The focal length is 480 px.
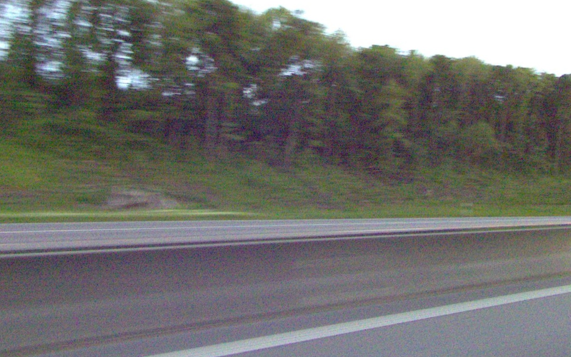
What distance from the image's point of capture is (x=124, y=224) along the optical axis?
65.5ft

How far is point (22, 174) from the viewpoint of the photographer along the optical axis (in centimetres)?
4285

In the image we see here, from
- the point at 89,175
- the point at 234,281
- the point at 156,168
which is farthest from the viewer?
the point at 156,168

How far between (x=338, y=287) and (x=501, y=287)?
9.90ft

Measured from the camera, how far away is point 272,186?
59.8 meters

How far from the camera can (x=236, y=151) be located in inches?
2749

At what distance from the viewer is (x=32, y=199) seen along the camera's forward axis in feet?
125

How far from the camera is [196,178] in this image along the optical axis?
183 feet

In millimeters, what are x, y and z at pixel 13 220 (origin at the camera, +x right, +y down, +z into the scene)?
(-11921, 1768, 20185)

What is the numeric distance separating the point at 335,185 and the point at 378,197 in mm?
6492

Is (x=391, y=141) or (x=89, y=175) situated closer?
(x=89, y=175)

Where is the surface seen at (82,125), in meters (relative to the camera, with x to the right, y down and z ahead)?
(-22.02, -5.51, 50.69)

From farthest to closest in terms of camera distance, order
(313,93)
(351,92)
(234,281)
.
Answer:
(351,92) → (313,93) → (234,281)

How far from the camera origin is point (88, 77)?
55.9 m

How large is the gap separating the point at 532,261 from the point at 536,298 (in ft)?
6.50

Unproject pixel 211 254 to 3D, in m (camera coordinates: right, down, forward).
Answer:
(-0.81, 0.79, 5.17)

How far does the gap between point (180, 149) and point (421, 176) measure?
40.1m

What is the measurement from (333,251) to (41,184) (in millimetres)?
41855

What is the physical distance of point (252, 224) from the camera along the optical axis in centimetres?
2215

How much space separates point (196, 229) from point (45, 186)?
28953mm

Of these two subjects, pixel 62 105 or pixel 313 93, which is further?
pixel 313 93

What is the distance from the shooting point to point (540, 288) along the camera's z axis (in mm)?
7641

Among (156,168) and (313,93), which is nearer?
(156,168)
